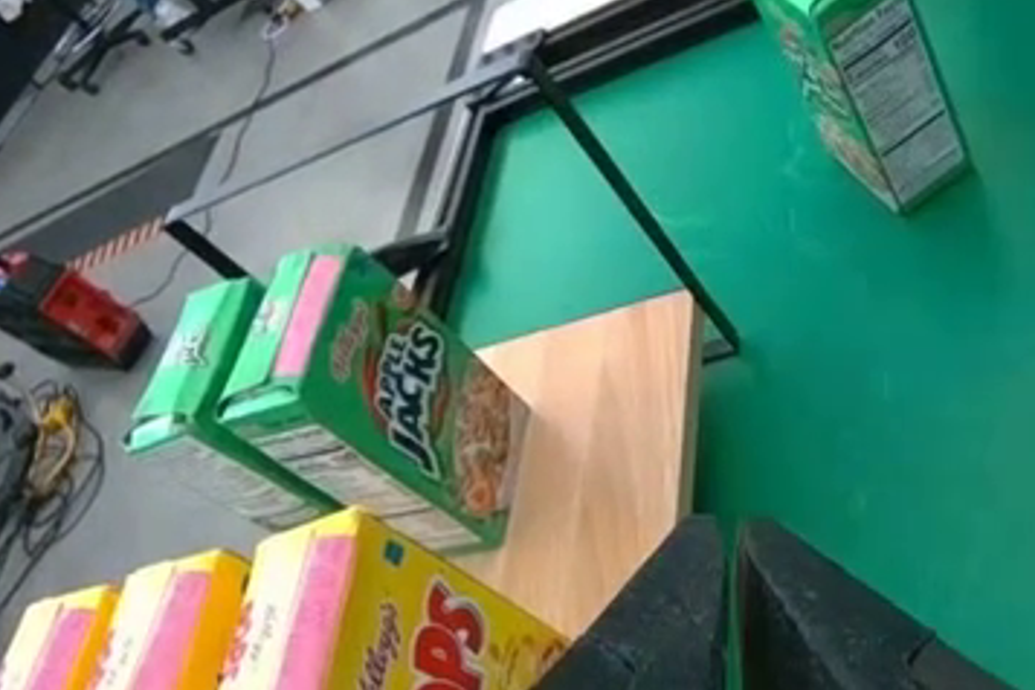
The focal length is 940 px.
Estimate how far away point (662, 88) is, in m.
0.608
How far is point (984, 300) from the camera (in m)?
0.396
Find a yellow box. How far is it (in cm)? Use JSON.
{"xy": [181, 595], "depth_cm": 27.4}
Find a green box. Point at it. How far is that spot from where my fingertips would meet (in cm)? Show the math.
Where the fingertips would meet: pixel (730, 556), depth ≈ 11.0 cm
Green box: pixel (181, 442), depth ≈ 33.8 cm
Ahead = object depth - fingertip depth = 33.8 - 11.0 = 22.8 cm
Right of the fingertips ≈ -17.7 cm
Down from the fingertips ≈ -0.1 cm
Total distance = √(ahead² + right² + down²) = √(22.8² + (-17.7)² + (-0.1)²) = 28.9 cm
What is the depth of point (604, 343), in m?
0.432
